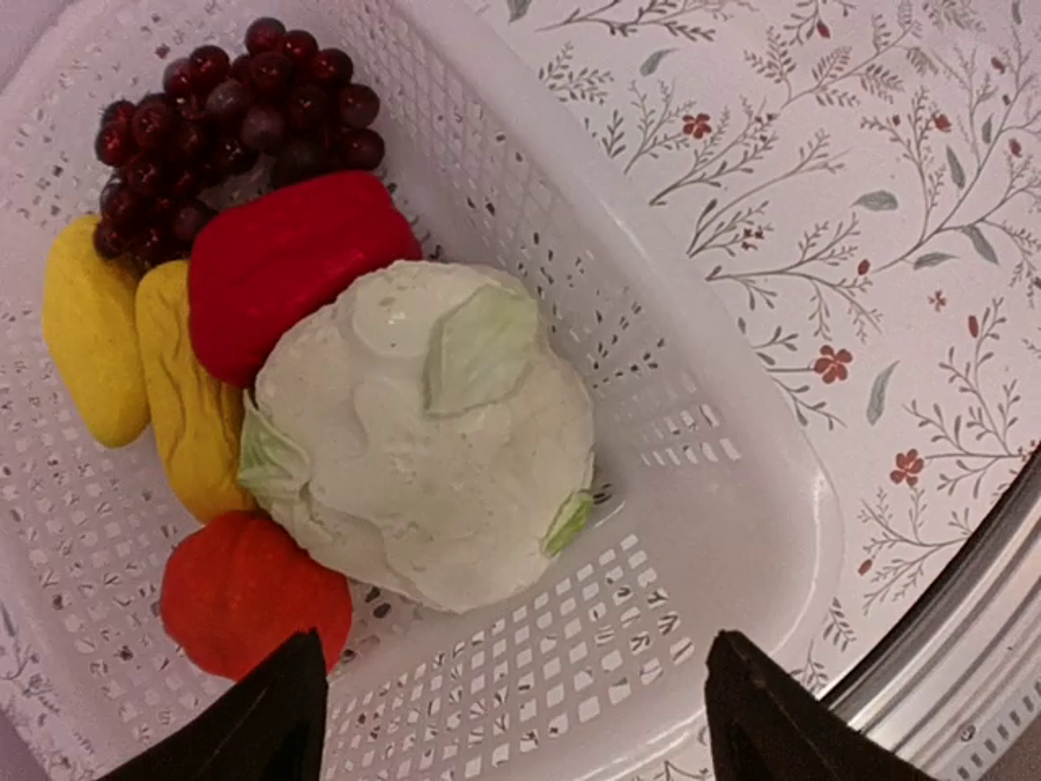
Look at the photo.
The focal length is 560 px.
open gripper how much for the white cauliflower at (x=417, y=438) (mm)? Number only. 106
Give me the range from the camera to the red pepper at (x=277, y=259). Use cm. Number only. 17
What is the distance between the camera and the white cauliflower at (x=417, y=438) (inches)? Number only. 6
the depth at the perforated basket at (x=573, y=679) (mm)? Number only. 150
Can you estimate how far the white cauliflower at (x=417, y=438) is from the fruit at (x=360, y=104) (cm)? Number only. 15
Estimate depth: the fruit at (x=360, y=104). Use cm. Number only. 21
